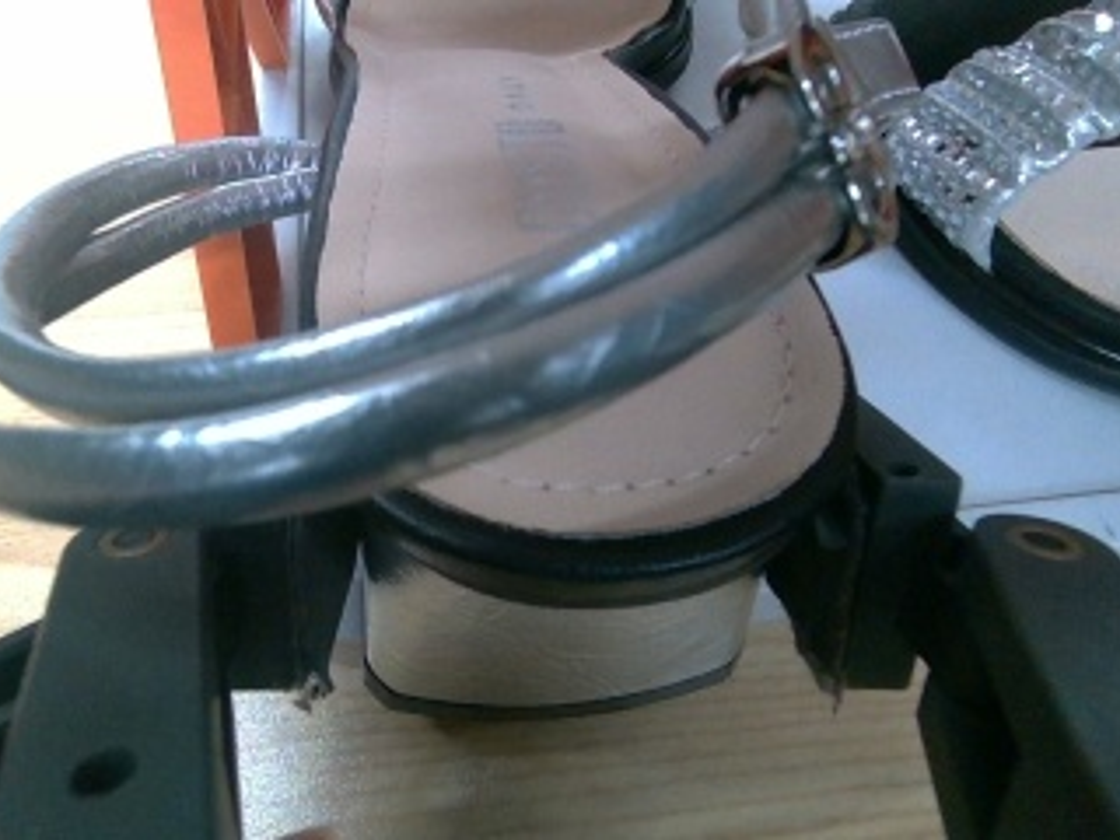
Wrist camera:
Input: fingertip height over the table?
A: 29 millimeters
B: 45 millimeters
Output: A
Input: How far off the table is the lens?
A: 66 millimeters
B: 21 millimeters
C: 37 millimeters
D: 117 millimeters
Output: D
